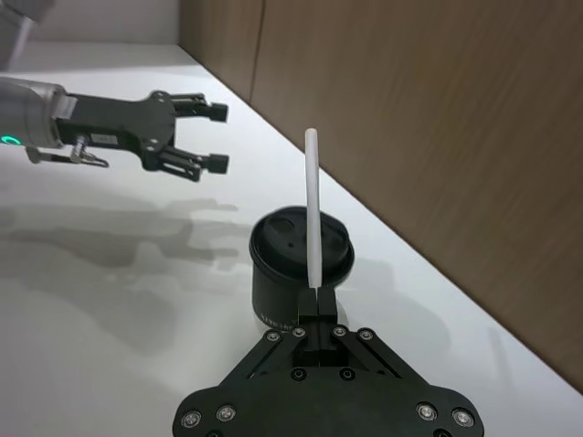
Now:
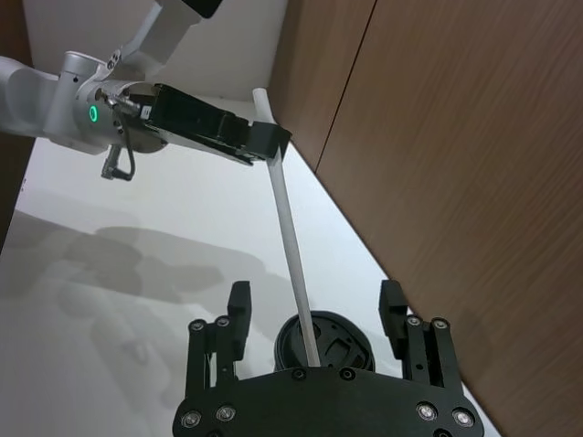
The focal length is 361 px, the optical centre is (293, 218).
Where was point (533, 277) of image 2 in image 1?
[458, 114]
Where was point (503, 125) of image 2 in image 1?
out of view
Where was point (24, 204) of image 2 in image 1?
out of view
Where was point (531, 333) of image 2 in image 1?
[465, 168]
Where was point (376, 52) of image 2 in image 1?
out of view
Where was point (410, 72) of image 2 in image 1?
out of view
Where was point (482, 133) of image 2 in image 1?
out of view
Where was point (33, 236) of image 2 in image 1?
out of view
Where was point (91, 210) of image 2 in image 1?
out of view
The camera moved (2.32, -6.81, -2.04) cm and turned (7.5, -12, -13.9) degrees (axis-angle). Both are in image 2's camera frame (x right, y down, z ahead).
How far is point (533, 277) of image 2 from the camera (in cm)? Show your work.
Same point in image 1: (458, 114)
Lens distortion: small
Corrected for the turn = (458, 114) rotated by (-7.5, 12, 13.9) degrees = (573, 209)
Disparity in y = 209 - 277 = -68 px
Pixels from centre = 209 - 218 = -9 px
Depth = (focal length * move down - pixels from centre * move ahead) / disparity = (361 * (-6.81) - (-9) * (-2.04)) / (-68) = (-2458.41 - 18.36) / (-68) = -2476.77 / (-68) = 36.4 cm
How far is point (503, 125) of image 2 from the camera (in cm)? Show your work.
Same point in image 1: out of view, so can't triangulate
Depth ~ 38.0 cm
